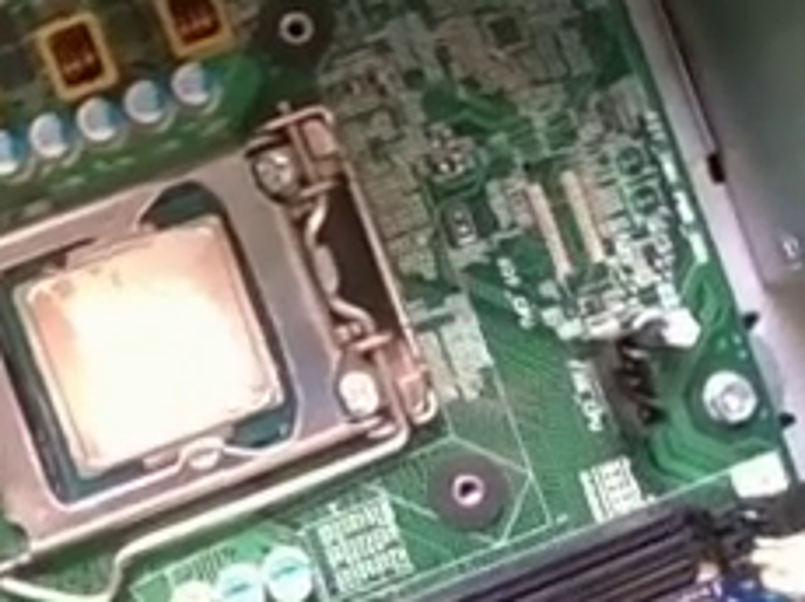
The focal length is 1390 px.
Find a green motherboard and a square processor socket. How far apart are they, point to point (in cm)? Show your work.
Green motherboard: pixel (152, 78), depth ≈ 20.8 cm
Square processor socket: pixel (152, 351), depth ≈ 20.4 cm
Gap in the image plane ≈ 4.1 cm
Depth gap = 20.8 - 20.4 = 0.4 cm
Distance = sqrt(gap in the image plane^2 + depth gap^2) = sqrt(4.1^2 + 0.4^2) = 4.1 cm
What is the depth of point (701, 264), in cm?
21.7
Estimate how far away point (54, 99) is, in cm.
20.8
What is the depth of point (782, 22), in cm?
19.1
